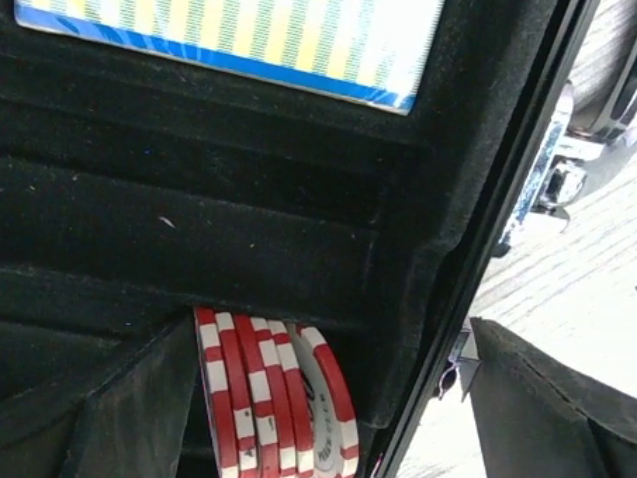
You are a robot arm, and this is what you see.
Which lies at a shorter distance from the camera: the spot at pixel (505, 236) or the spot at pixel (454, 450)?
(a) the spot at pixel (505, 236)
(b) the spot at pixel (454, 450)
a
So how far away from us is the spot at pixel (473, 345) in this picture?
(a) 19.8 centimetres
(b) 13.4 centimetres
b
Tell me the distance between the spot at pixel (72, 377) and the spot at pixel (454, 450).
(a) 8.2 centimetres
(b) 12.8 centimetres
b
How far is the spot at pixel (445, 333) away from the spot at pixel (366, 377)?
1.8 centimetres
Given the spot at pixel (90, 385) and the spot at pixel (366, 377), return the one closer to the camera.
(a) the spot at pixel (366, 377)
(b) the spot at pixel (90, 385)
b
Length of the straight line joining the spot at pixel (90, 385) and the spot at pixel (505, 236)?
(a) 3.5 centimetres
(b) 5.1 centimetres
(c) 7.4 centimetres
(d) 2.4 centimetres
c
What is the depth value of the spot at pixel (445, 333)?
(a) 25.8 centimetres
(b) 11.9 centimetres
b
